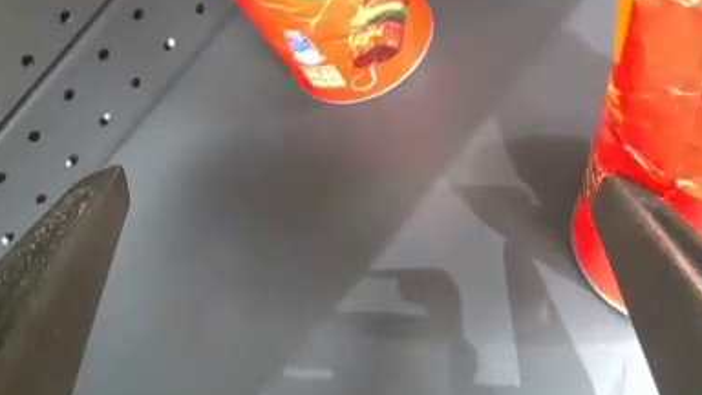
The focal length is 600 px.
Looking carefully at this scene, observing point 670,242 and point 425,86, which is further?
point 425,86

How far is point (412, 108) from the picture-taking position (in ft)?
0.866

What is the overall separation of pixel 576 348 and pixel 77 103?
238 millimetres

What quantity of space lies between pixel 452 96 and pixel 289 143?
7.5 cm

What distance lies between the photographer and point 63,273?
9.3cm

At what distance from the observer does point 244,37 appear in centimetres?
31.0

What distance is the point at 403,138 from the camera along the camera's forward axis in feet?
0.848

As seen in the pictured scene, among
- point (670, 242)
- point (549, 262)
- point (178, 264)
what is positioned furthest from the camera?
point (178, 264)

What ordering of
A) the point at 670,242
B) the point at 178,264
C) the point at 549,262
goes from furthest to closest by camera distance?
the point at 178,264
the point at 549,262
the point at 670,242

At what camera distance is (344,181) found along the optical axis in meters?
0.258

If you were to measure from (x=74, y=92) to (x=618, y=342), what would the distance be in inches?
9.83

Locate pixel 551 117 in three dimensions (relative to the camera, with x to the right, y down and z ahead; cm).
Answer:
(7.9, -3.1, 24.5)

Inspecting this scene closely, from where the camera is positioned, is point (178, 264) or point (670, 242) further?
point (178, 264)

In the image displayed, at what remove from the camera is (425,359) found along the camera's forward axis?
217 millimetres

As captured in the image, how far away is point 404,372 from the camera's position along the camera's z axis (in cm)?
21.7

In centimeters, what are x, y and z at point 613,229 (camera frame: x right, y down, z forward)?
(5.2, 0.6, 12.2)

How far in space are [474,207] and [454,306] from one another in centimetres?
4.0

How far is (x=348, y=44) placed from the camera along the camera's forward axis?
23.2cm

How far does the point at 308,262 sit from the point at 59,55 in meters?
0.146

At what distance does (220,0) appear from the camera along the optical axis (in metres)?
0.309

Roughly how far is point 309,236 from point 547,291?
95mm

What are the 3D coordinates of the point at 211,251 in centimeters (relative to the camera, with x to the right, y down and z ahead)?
(-6.2, 2.4, 26.2)

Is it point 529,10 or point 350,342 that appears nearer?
point 350,342
